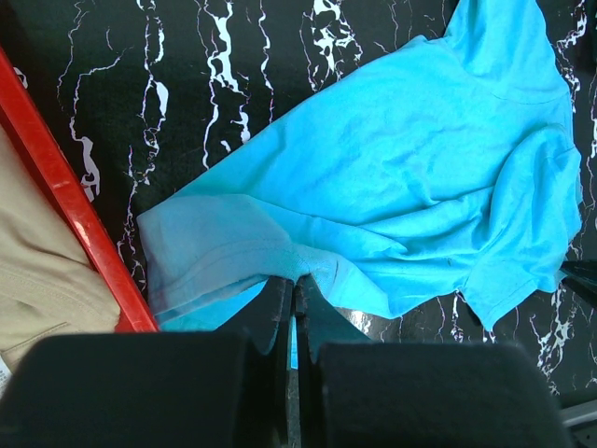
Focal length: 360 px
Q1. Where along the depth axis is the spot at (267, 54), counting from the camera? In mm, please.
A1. Relative to the camera, the spot at (267, 54) sits at a depth of 324 mm.

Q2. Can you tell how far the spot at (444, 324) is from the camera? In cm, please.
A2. In this image, the depth of the spot at (444, 324) is roughly 42.4 cm.

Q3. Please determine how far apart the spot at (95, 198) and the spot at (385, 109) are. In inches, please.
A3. The distance separating the spot at (95, 198) and the spot at (385, 109) is roughly 10.9 in.

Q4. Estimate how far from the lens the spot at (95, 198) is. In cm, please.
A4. The z-distance from the camera to the spot at (95, 198) is 28.7 cm.

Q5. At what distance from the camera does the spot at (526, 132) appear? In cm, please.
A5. The depth of the spot at (526, 132) is 42.7 cm.

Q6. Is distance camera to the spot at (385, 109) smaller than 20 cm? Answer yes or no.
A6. No.

